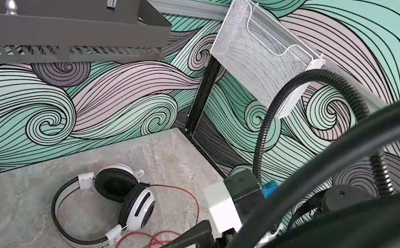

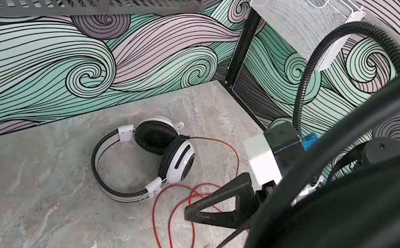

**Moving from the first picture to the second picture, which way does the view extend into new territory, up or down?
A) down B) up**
A

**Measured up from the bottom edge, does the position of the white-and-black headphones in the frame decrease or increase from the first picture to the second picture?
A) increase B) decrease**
A

